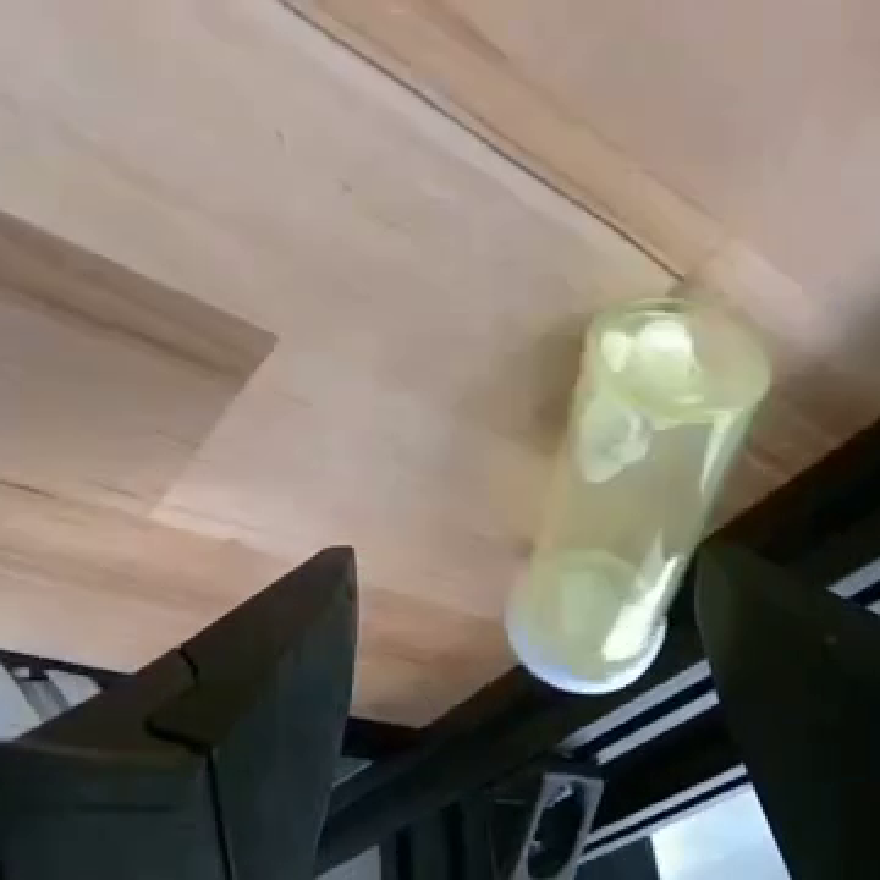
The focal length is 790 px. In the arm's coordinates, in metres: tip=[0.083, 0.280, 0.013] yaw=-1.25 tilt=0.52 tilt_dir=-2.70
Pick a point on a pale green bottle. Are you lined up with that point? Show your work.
Pale green bottle: pixel (629, 490)
Going straight down, the gripper lands at: (526, 461)
Offset right in the picture ≈ 0.013 m
Offset up in the picture ≈ 0.005 m, after correcting for the viewing angle (in raw pixels, the point is below the landing spot)
Picture right, in the arm's axes = (cos(yaw), sin(yaw)) = (cos(-1.25), sin(-1.25)) = (0.315, -0.949)
Picture up, in the arm's axes = (-sin(yaw), cos(yaw)) = (0.949, 0.315)
Move = offset right × picture right + offset up × picture up = 0.013 × (0.315, -0.949) + 0.005 × (0.949, 0.315) = (0.009, -0.011) m
Target = tip + move = (0.083, 0.280) + (0.009, -0.011) = (0.092, 0.269) m
Length of the move = √(0.009² + (-0.011)²) = 0.014 m
Lined up (within 0.02 m)? 0.014 < 0.02, so yes
